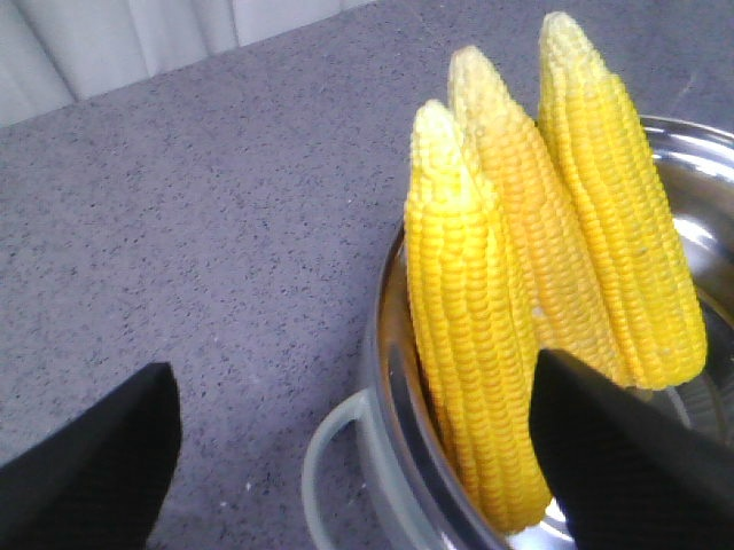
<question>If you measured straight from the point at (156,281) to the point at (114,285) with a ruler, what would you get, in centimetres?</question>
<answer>about 2.8 centimetres</answer>
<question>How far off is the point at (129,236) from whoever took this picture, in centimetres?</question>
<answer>about 41.7 centimetres</answer>
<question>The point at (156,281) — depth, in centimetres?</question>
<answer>about 39.7 centimetres</answer>
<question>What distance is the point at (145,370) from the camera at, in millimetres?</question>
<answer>about 112 millimetres</answer>
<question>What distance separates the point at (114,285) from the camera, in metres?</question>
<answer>about 0.396 metres</answer>
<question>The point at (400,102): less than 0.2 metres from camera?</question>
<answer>no</answer>
